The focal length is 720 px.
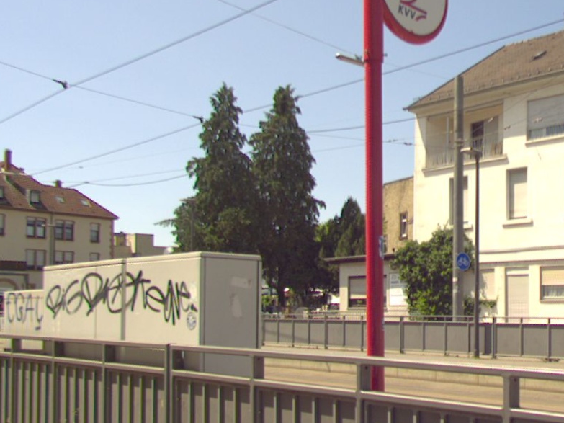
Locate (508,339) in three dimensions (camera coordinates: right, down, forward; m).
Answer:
(4.89, 2.69, 14.94)

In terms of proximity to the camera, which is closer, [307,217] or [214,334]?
[214,334]

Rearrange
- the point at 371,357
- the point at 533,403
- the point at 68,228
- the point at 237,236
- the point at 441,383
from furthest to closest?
the point at 68,228, the point at 237,236, the point at 371,357, the point at 441,383, the point at 533,403

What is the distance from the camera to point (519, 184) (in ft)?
91.9

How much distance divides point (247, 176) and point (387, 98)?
158ft

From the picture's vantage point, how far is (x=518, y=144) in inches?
1103

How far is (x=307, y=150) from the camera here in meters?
52.7

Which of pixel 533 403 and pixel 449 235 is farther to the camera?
pixel 449 235

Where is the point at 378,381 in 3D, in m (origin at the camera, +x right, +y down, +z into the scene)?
(1.86, 3.20, 13.72)

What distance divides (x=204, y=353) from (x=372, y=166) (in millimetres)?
1322

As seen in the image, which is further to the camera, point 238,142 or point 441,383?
point 238,142

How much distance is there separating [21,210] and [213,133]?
38.6 meters

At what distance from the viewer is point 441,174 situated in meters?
31.1

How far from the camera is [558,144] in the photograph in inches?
1042

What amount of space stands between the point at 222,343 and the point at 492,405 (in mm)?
7415

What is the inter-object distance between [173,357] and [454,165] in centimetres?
2794

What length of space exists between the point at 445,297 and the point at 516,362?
599 inches

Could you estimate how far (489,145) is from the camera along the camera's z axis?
100 ft

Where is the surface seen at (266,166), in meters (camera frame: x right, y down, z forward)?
(-0.94, -3.05, 51.91)

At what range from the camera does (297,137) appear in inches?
2074

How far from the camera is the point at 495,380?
12.0m

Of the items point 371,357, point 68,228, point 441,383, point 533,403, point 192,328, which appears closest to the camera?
point 192,328

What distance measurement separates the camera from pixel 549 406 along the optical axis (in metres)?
9.74
